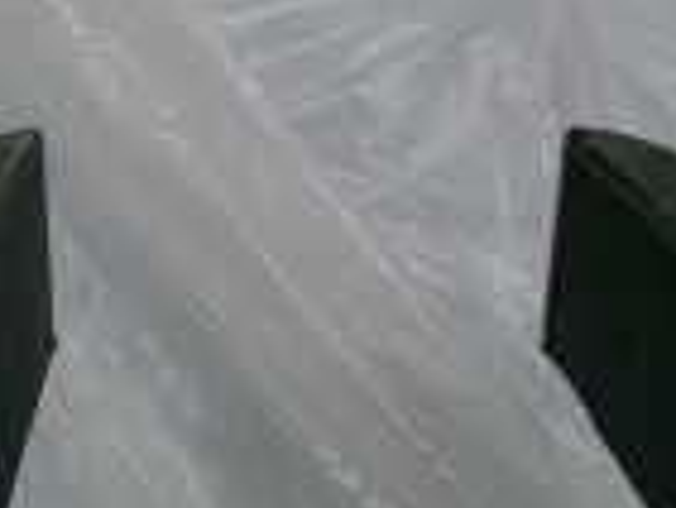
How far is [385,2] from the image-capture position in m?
0.176

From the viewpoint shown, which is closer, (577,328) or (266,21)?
(577,328)

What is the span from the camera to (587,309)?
9.9 centimetres

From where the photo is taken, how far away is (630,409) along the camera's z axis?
0.092 metres

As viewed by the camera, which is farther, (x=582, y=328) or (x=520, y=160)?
(x=520, y=160)

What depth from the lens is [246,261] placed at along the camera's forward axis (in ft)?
0.512

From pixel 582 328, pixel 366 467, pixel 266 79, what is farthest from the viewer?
pixel 266 79

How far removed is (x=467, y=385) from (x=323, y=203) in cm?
3.5

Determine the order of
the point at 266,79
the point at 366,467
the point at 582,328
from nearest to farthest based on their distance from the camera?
the point at 582,328 < the point at 366,467 < the point at 266,79

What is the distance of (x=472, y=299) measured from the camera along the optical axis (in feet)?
0.507

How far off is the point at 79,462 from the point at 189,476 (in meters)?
0.016

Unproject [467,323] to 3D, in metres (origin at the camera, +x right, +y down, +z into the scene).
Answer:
(0.018, 0.010, 0.153)

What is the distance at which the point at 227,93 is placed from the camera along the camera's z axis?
0.167m

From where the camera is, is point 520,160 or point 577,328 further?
point 520,160

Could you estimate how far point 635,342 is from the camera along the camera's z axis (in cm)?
9.1

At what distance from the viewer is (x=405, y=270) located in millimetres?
157

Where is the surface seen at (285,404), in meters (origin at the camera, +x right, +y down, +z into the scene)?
(-0.008, 0.021, 0.150)

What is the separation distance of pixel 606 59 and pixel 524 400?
5.7 centimetres

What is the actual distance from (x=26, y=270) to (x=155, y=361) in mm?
65

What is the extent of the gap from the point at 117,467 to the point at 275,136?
2.20 inches

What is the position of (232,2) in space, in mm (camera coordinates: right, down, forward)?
(-19, -44, 179)

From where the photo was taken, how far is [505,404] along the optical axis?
0.487ft

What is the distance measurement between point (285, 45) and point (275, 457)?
2.71 inches
